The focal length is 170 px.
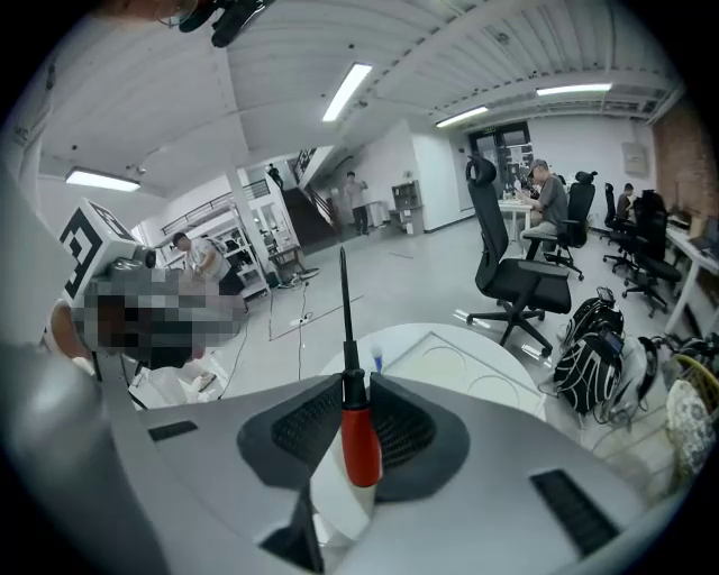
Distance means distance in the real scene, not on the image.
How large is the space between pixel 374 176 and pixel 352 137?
119.1 centimetres

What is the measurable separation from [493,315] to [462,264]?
1231 millimetres

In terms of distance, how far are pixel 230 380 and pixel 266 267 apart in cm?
240.6

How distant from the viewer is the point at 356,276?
2.56 meters

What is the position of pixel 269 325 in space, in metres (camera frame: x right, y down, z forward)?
(-1.119, 0.435, 1.959)

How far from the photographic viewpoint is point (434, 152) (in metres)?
3.08

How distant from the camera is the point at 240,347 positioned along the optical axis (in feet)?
5.50

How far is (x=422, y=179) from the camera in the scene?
10.482 feet

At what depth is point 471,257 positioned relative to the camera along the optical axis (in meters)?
2.16

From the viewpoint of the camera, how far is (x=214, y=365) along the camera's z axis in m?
1.47

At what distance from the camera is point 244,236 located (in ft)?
8.32

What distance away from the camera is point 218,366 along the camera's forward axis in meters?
1.44

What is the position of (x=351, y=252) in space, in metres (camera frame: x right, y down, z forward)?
(-0.174, -0.887, 3.863)

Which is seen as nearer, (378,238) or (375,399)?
(375,399)

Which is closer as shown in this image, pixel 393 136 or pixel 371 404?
pixel 371 404

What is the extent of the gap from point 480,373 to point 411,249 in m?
3.03

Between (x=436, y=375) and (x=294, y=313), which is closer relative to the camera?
(x=436, y=375)

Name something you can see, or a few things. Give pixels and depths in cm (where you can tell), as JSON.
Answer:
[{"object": "thin dark shaft", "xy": [347, 319]}, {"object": "screwdriver", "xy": [360, 437], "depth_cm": 9.3}]
